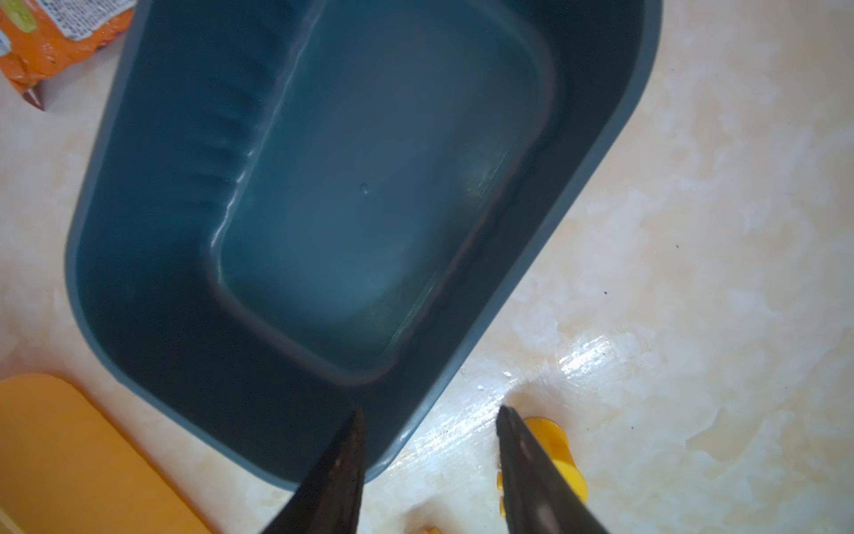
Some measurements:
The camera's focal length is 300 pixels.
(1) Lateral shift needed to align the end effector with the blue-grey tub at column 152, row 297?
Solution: 146 mm left.
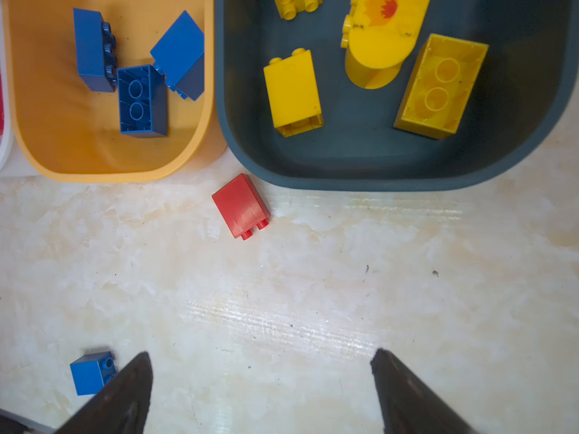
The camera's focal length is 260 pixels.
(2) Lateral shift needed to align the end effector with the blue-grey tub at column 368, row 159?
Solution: 79 mm right.
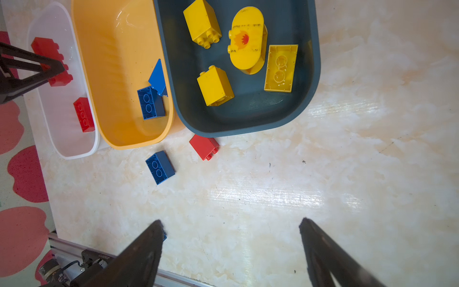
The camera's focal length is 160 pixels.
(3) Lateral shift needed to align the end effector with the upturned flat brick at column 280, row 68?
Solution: 59 mm right.
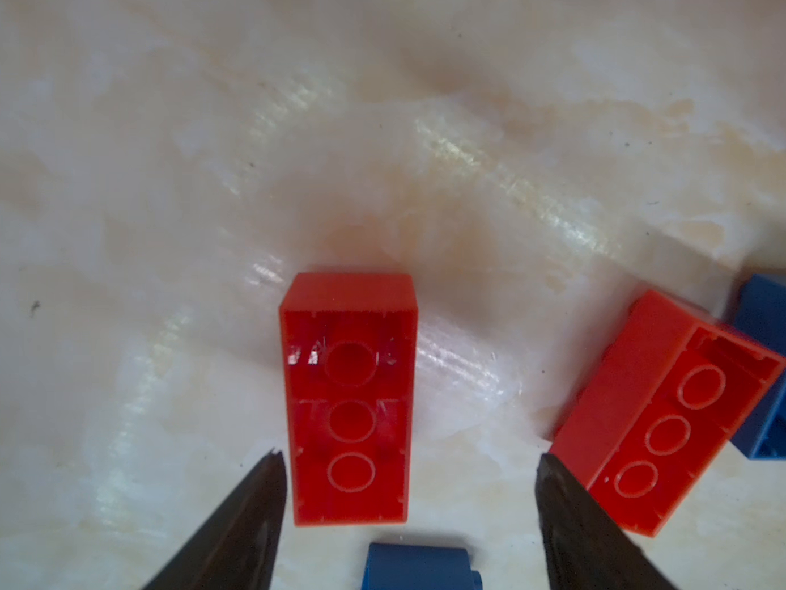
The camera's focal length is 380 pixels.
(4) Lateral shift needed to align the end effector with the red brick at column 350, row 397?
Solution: 14 mm left.
